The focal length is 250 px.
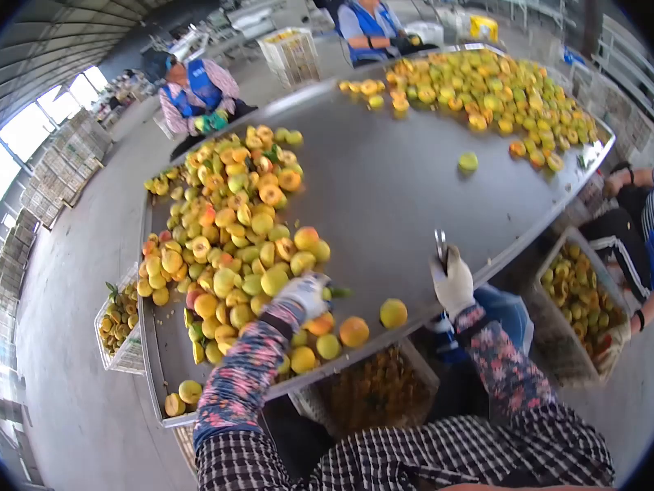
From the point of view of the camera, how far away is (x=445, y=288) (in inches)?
17.09

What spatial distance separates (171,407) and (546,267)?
1.220m

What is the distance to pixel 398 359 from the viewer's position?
2.680 ft

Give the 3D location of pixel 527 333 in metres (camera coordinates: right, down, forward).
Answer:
(0.564, 0.240, 0.510)

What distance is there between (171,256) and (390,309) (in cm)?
65.4

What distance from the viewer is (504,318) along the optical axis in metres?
0.683

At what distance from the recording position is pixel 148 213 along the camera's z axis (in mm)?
975

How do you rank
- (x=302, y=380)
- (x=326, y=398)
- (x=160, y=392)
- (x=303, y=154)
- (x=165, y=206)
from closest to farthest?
(x=302, y=380) → (x=160, y=392) → (x=326, y=398) → (x=303, y=154) → (x=165, y=206)

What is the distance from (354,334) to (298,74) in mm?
2218

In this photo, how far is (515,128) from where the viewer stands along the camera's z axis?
2.468 ft

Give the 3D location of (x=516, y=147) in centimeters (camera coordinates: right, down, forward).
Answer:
(70.1, -36.4, 68.4)

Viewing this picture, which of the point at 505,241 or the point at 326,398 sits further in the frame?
the point at 326,398

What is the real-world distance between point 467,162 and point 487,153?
0.149m

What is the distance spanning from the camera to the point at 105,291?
4.666 feet

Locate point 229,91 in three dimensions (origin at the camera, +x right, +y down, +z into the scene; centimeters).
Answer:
(-55.2, -88.9, 117.1)

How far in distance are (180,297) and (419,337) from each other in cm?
89.8

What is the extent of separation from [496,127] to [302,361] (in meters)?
1.066

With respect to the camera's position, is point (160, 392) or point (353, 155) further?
point (353, 155)

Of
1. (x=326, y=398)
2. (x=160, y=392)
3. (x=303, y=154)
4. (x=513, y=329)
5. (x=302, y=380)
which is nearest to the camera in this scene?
(x=302, y=380)

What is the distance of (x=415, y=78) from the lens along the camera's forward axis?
948 mm

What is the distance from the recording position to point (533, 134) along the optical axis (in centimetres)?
68.8

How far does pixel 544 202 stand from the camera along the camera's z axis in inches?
22.56

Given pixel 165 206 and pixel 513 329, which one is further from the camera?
pixel 165 206
